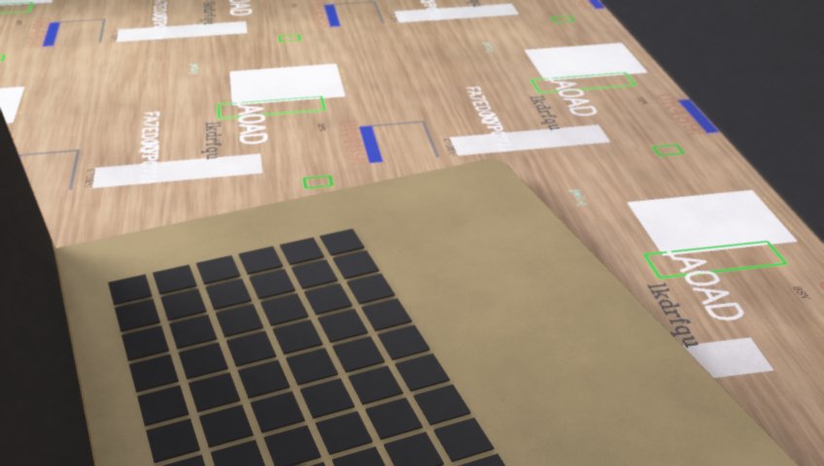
The camera depth at the point at column 254, row 425 is 0.359 m.
From the look of it, the point at column 376, row 284 is 0.427 m from the camera.
The distance of the point at column 809, row 135 from the point at column 76, row 399 is about 1.918 m.
As for the point at column 809, row 135 and the point at column 697, row 349, the farther away is the point at column 809, row 135.
The distance from the camera to the point at column 593, row 28 is 0.695 m.
